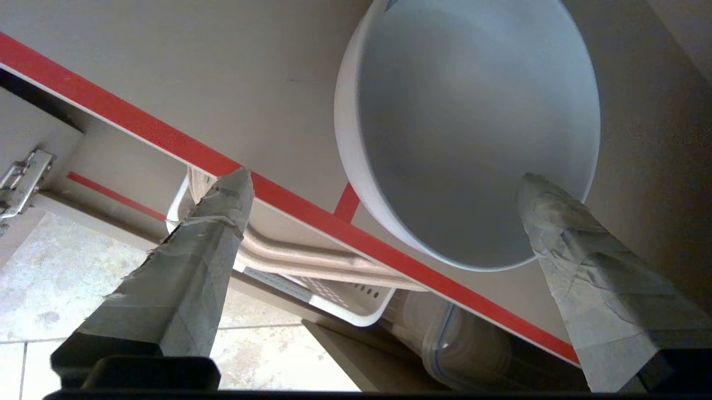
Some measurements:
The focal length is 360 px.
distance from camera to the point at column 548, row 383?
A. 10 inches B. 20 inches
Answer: B. 20 inches
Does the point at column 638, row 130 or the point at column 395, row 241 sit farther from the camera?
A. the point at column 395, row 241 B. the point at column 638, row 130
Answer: B. the point at column 638, row 130
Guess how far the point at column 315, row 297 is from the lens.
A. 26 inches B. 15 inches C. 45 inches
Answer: B. 15 inches
